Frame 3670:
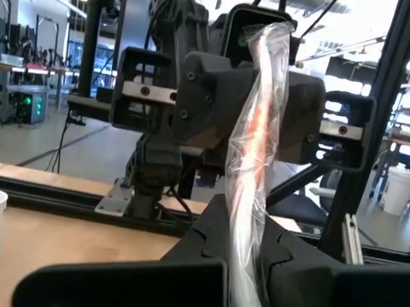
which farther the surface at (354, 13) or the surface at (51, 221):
The surface at (354, 13).
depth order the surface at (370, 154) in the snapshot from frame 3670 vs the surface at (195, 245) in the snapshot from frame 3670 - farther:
The surface at (370, 154) in the snapshot from frame 3670.
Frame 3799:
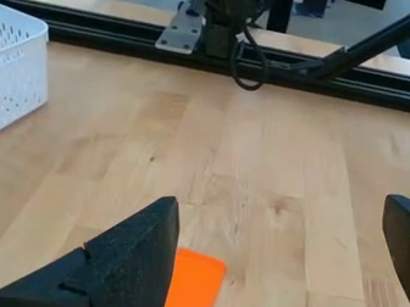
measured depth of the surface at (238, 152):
0.41 m.
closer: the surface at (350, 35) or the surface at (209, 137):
The surface at (209, 137).
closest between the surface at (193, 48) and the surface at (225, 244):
The surface at (225, 244).
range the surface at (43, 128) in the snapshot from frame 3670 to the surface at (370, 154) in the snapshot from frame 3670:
4.52 m.
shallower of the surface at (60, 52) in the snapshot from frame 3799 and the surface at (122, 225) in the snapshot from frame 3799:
The surface at (122, 225) in the snapshot from frame 3799.
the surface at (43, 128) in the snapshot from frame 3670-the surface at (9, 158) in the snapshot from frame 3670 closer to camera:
The surface at (9, 158) in the snapshot from frame 3670.
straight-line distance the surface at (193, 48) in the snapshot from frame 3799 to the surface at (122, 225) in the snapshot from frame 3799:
0.48 m.
